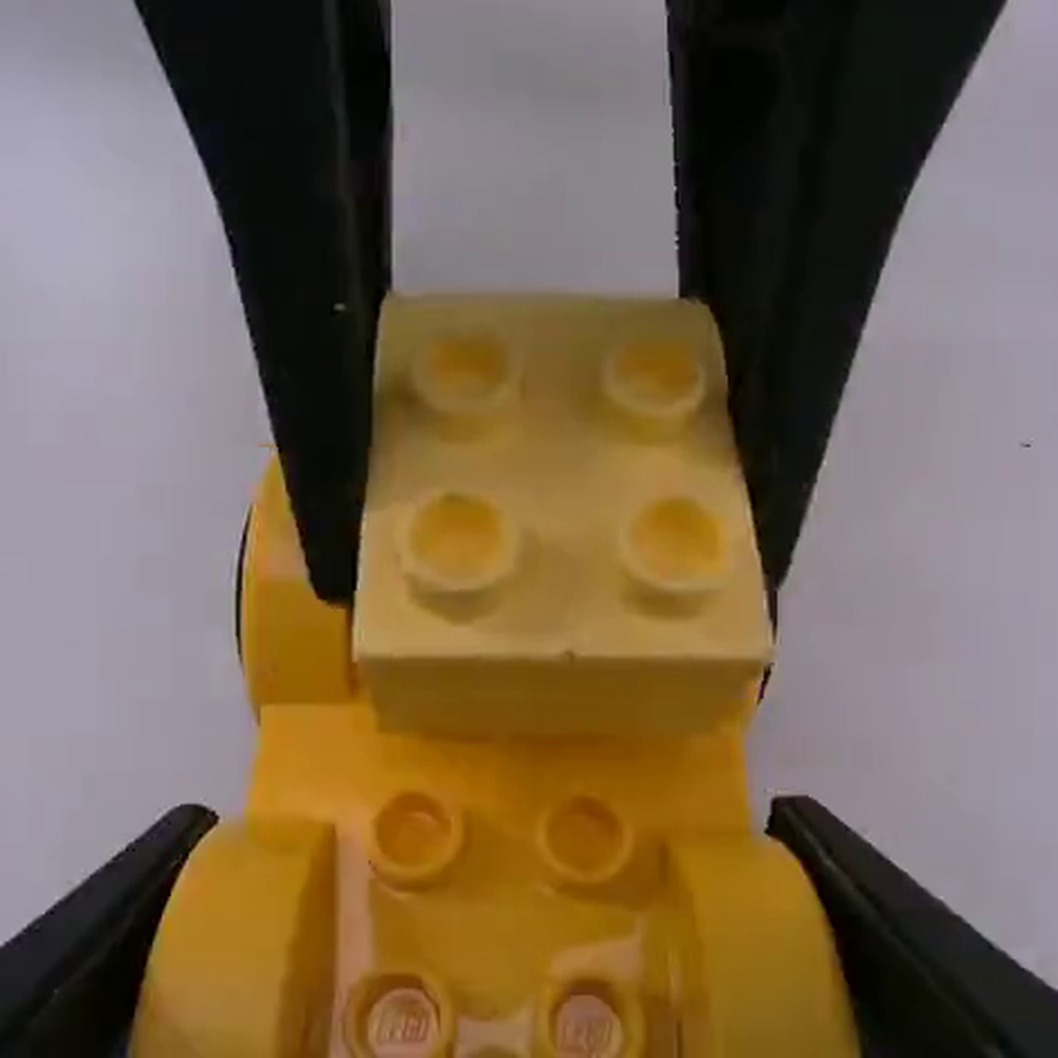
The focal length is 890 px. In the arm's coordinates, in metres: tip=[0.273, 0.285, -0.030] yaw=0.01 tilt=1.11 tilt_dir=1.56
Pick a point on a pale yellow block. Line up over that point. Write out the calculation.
Pale yellow block: at (562, 497)
Going straight down, the gripper lands at: (503, 852)
Offset right in the picture ≈ 0.004 m
Offset up in the picture ≈ 0.017 m
Picture right, in the arm's axes = (cos(yaw), sin(yaw)) = (cos(0.01), sin(0.01)) = (1.000, 0.010)
Picture up, in the arm's axes = (-sin(yaw), cos(yaw)) = (-0.010, 1.000)
Move = offset right · picture right + offset up · picture up = 0.004 · (1.000, 0.010) + 0.017 · (-0.010, 1.000) = (0.004, 0.017) m
New position = tip + move = (0.273, 0.285) + (0.004, 0.017) = (0.277, 0.302) m
Length of the move = √(0.004² + 0.017²) = 0.017 m
Lined up to begin with (within 0.02 m)? 0.017 < 0.02, so yes
